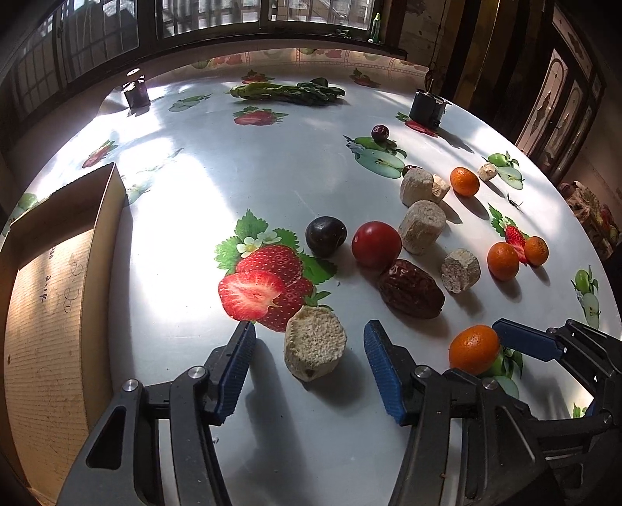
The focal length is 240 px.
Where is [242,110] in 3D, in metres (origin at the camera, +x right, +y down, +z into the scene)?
(-0.102, -0.229, 0.299)

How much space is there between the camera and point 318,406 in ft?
0.346

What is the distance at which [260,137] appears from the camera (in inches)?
9.60

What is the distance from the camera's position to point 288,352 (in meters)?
0.103

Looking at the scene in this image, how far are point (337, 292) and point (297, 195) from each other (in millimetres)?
90

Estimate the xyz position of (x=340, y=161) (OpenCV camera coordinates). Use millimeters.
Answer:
(31, -101, 225)

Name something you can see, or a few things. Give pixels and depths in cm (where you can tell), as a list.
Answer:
- bench (233,175): 20.0 cm
- dark plum (325,236): 14.6 cm
- red tomato (376,244): 13.9 cm
- pale crumbly chunk (315,341): 10.4 cm
- cardboard box (47,296)
- wrinkled date (411,289): 12.5 cm

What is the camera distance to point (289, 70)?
0.440m

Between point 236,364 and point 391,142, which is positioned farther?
point 391,142

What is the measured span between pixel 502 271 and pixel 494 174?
0.179 metres

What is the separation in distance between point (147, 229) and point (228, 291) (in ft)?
0.312

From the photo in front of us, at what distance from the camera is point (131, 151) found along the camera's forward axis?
23.1cm

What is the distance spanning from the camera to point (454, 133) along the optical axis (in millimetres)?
346

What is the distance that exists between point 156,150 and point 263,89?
0.666ft

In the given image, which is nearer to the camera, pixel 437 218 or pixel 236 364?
pixel 236 364

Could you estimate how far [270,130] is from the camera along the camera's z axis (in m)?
0.256

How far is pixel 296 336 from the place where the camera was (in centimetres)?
10.4

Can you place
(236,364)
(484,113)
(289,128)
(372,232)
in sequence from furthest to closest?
(484,113) → (289,128) → (372,232) → (236,364)
